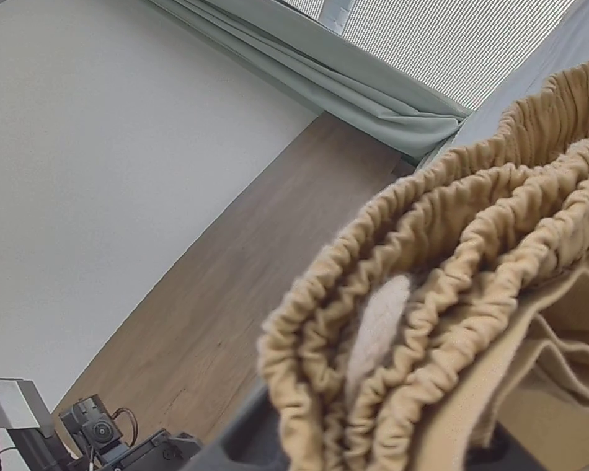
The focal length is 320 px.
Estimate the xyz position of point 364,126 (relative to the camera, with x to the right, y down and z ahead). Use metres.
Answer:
(0.260, -0.412, 1.147)

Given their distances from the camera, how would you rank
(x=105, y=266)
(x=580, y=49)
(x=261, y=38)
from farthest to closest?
(x=261, y=38)
(x=105, y=266)
(x=580, y=49)

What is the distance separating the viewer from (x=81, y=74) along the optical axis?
1239 millimetres

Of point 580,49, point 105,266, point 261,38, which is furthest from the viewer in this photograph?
point 261,38

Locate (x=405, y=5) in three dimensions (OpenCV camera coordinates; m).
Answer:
(0.348, -0.765, 0.856)

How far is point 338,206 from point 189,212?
0.512 metres

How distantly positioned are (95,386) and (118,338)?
0.496ft

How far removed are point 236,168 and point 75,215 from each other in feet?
1.916

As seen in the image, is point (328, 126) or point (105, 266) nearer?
point (105, 266)

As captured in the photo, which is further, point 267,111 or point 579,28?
point 267,111

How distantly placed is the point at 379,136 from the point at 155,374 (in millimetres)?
1069

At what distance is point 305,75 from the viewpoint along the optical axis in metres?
1.152

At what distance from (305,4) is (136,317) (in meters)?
1.248

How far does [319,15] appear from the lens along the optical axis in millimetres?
1070

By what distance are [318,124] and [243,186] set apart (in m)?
0.416

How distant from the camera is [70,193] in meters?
1.040

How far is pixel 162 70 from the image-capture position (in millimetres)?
1304

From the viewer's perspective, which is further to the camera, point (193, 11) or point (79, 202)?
point (193, 11)

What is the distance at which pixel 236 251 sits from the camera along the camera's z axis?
103.4 centimetres

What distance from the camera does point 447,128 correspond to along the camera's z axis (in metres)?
0.991

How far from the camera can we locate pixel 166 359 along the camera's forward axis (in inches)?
34.86

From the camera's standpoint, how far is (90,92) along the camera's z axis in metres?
1.209

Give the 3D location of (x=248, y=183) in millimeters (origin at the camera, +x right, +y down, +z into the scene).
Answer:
(-167, -181, 1155)
